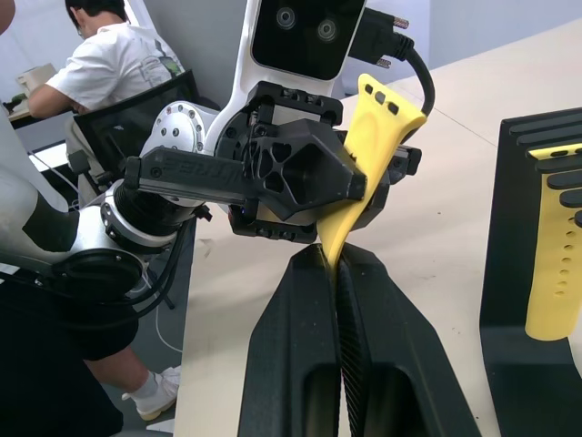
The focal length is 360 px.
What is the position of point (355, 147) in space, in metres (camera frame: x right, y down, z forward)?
(0.016, -0.018, 0.090)

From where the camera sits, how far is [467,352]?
9.87 inches

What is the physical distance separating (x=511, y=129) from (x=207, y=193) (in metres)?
0.129

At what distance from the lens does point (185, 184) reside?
0.143 m

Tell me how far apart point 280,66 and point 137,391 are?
114.0cm

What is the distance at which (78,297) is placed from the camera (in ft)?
1.044

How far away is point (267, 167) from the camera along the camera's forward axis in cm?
12.1

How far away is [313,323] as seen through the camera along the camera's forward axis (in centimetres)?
6.5

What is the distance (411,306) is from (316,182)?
0.042 meters

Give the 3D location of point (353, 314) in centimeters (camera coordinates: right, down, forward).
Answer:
(1.2, 1.8, 6.8)

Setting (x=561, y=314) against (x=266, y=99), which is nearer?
(x=266, y=99)

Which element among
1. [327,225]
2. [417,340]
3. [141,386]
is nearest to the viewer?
[417,340]

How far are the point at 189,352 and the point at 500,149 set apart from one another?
0.918ft

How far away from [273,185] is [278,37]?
0.241 feet

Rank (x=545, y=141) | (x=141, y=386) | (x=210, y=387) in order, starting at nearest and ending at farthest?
(x=545, y=141)
(x=210, y=387)
(x=141, y=386)

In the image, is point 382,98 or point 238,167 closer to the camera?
point 382,98

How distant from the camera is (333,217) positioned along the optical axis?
0.300ft

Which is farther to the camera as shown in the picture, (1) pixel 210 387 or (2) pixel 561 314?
(1) pixel 210 387

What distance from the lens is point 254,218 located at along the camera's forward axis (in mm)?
164

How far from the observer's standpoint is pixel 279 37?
15.4 cm

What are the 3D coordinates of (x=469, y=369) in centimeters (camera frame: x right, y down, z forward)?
(12.1, 10.1, 24.1)

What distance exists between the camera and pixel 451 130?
497 mm

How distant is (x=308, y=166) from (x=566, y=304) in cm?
17.2
